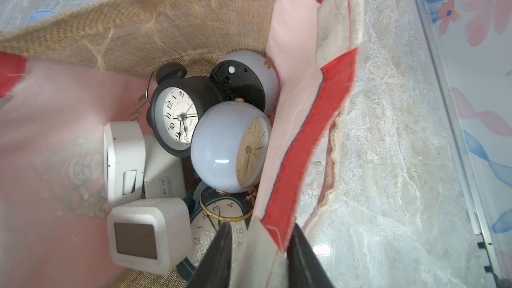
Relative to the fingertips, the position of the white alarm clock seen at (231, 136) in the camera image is higher.
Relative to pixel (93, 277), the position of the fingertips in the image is higher.
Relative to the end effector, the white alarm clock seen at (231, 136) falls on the left.
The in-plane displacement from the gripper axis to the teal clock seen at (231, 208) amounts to 3.8 cm left and 8.6 cm down.
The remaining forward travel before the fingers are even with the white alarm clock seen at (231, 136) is 9.7 cm.
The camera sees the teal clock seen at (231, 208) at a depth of 21.3 cm.
